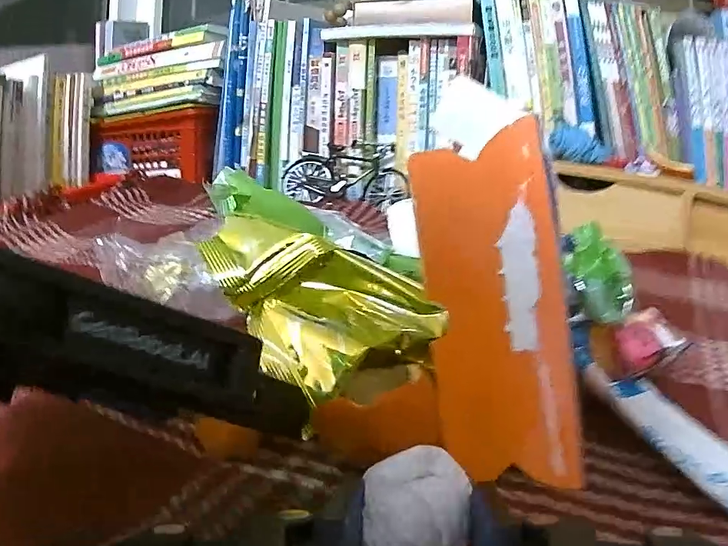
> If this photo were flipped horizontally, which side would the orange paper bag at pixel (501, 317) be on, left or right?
left
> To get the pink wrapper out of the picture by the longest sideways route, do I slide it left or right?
left
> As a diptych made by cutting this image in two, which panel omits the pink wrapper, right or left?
left
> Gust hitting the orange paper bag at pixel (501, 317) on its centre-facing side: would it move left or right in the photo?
right
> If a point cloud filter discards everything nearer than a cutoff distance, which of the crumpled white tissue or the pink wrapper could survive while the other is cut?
the pink wrapper
